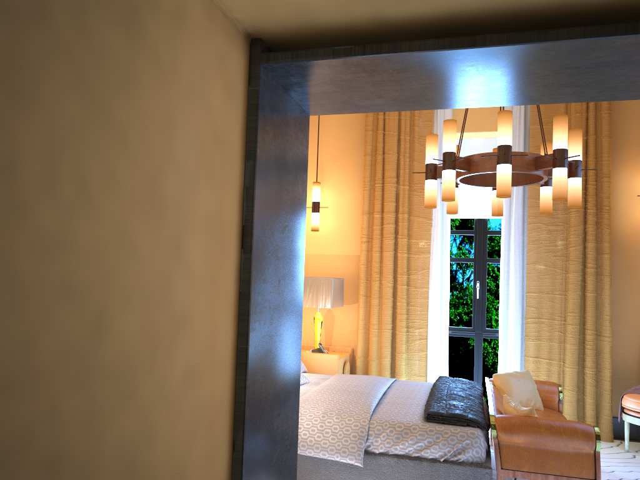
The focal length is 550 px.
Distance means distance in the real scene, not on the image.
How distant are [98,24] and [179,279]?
63 centimetres

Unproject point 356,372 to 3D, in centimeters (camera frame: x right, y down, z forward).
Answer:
(38, 126, 577)

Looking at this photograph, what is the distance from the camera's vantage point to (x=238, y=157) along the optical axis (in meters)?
1.79

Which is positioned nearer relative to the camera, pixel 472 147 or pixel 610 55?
pixel 610 55

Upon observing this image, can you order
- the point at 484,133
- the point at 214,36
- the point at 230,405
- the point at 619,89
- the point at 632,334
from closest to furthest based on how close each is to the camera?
the point at 214,36, the point at 230,405, the point at 619,89, the point at 632,334, the point at 484,133

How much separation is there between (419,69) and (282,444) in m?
1.46

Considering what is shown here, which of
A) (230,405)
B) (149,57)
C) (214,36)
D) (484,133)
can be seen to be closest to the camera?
(149,57)

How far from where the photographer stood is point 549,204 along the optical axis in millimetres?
4066

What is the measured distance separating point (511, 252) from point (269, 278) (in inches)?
163

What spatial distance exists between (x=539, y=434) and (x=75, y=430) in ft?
9.62

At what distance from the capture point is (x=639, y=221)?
17.5ft

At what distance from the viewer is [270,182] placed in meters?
1.96

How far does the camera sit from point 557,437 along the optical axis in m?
3.26

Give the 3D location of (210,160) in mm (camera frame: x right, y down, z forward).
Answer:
(-315, -262, 1601)

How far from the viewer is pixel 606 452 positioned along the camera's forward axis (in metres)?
4.77

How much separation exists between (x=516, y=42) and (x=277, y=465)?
5.47 ft

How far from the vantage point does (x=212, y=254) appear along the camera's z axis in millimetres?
1620

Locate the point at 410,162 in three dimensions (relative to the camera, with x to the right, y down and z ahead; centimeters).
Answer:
(95, -93, 581)

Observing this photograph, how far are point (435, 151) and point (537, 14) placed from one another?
2.36 m

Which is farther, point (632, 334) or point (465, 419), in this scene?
point (632, 334)

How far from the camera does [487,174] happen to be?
13.7ft

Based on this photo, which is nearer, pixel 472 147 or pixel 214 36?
pixel 214 36

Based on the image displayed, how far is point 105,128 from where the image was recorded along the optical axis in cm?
115
